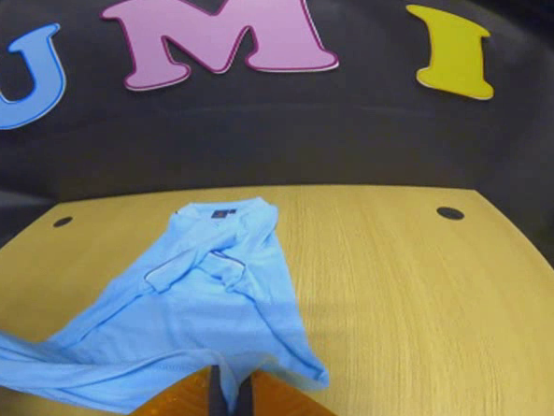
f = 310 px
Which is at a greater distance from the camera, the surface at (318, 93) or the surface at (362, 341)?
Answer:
The surface at (318, 93)
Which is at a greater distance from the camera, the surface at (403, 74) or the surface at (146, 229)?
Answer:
The surface at (146, 229)
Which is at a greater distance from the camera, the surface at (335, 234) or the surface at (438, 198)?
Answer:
The surface at (438, 198)
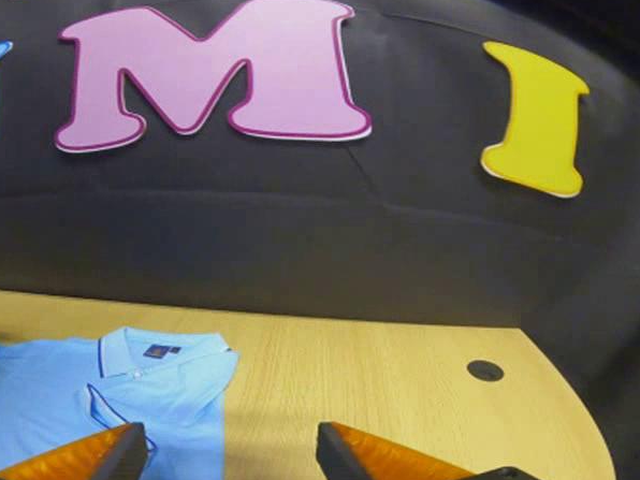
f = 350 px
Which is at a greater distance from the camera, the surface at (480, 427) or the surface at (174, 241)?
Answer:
The surface at (174, 241)
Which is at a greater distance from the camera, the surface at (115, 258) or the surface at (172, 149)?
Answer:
The surface at (115, 258)
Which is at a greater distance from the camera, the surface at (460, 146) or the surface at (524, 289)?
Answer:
The surface at (524, 289)
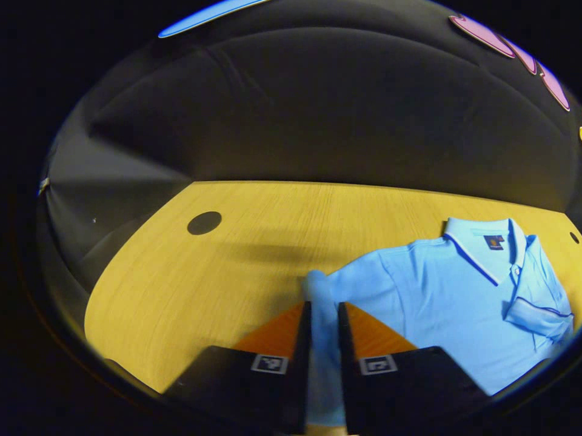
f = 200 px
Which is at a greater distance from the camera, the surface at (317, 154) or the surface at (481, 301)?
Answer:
The surface at (317, 154)
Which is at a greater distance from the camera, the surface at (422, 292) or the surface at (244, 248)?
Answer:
The surface at (244, 248)
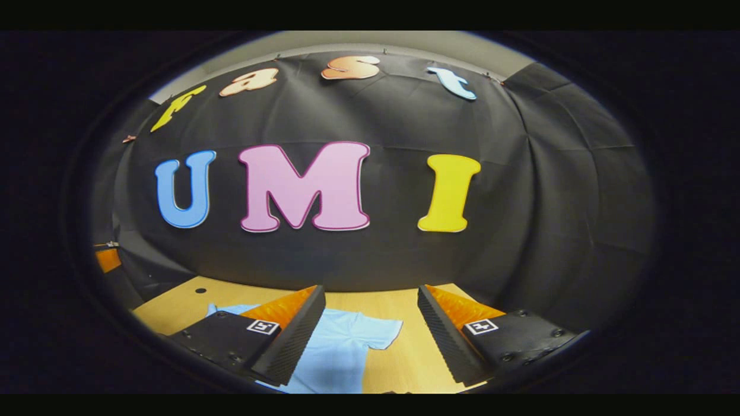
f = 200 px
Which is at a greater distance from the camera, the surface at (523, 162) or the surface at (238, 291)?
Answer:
The surface at (523, 162)
